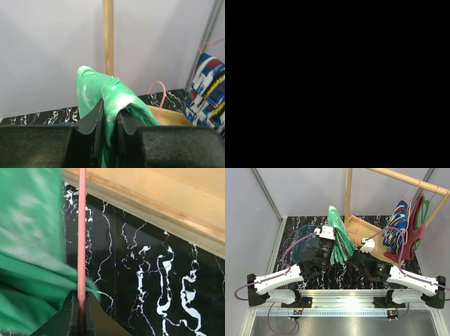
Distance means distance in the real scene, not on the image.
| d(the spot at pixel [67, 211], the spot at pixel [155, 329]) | 28.7 cm |
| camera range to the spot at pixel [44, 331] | 8.2 cm |
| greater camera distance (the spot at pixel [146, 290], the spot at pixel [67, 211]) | the spot at pixel [67, 211] |
